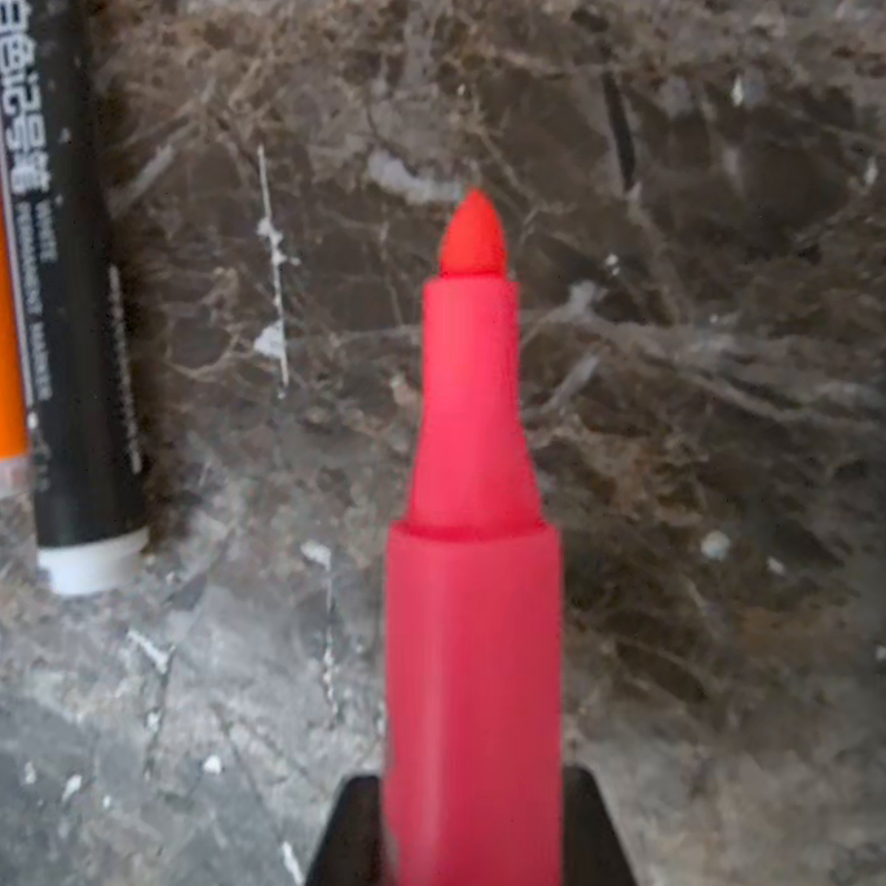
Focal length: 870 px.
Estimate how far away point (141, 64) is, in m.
0.139
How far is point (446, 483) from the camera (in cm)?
7.9
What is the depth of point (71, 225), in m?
0.127
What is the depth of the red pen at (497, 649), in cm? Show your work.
True span: about 1.6 cm
Endpoints: (387, 650), (561, 649)
Span in the image = sqrt((561 - 387)^2 + (650 - 649)^2) = 174 px
Depth = focal length * true span / span in the image = 870 * 1.6 / 174 = 8.0 cm
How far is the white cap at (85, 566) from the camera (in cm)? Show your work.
True span: about 1.3 cm
Endpoints: (44, 575), (139, 556)
Span in the image = sqrt((139 - 44)^2 + (575 - 556)^2) = 97 px
Depth = focal length * true span / span in the image = 870 * 1.3 / 97 = 11.7 cm
